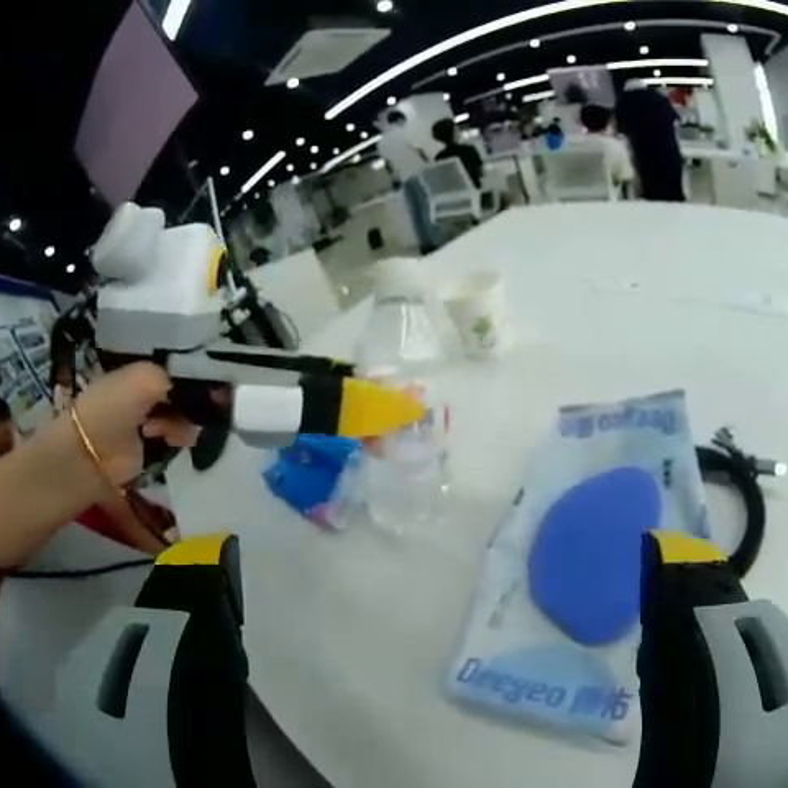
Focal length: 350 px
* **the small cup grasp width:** 2.2 in
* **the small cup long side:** 3.6 in
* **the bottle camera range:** 7.1 in
